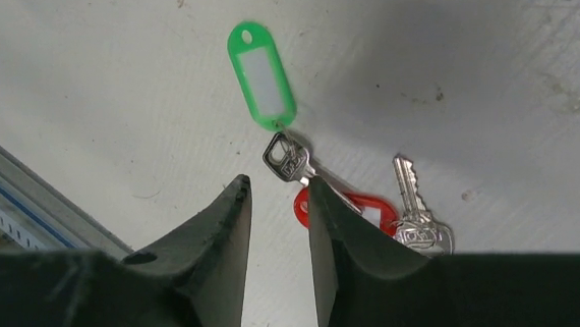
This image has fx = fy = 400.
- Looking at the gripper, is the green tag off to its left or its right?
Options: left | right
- left
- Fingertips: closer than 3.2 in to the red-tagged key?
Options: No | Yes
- Yes
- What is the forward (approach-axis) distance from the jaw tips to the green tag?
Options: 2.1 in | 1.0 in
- 2.1 in
